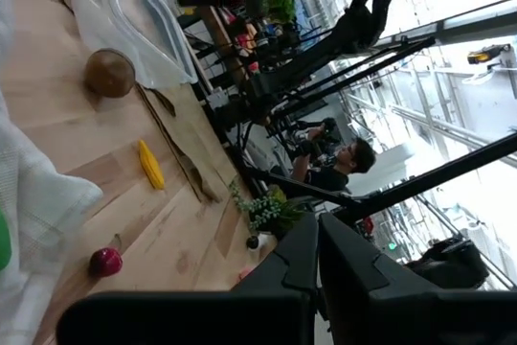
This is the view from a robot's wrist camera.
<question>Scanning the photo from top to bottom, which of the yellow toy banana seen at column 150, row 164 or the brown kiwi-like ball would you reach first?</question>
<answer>The brown kiwi-like ball</answer>
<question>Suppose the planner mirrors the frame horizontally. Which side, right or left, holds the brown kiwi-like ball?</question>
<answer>Right</answer>
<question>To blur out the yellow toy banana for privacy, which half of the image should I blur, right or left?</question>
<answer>Left</answer>
